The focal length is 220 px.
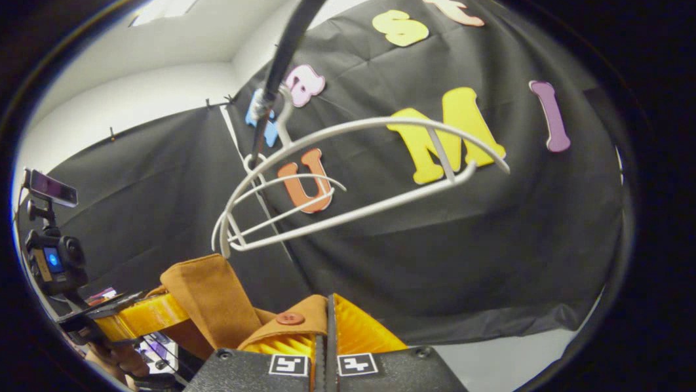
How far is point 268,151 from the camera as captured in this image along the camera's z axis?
1.010m

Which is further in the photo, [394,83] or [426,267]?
[426,267]

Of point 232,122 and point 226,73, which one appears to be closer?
point 232,122

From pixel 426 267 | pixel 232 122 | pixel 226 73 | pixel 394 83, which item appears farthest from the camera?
pixel 226 73

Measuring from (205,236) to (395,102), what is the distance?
1.177m

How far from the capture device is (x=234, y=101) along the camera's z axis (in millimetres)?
959

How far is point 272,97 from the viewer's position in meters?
0.202

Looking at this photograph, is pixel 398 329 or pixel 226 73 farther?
pixel 226 73

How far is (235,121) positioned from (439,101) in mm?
976

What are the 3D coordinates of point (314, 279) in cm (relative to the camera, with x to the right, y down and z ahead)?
(-18.9, 55.0, 111.9)

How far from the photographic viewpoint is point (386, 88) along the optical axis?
2.244 feet

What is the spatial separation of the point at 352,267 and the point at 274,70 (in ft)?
3.207

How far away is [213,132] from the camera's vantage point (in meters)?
0.968

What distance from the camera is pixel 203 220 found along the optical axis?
0.938 metres

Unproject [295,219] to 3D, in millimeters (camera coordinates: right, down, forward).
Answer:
(-274, 142, 1076)

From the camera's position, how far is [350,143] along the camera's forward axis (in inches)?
31.82

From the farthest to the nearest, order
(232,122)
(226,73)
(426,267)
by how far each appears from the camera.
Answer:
1. (226,73)
2. (232,122)
3. (426,267)

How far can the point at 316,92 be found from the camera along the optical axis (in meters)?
0.802

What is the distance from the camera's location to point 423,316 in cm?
88.6

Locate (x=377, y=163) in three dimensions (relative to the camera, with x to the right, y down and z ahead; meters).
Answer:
(0.115, -0.140, 0.784)

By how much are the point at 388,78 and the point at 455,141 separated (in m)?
0.354

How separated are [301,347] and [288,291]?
1156mm

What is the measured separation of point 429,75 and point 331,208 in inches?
29.89
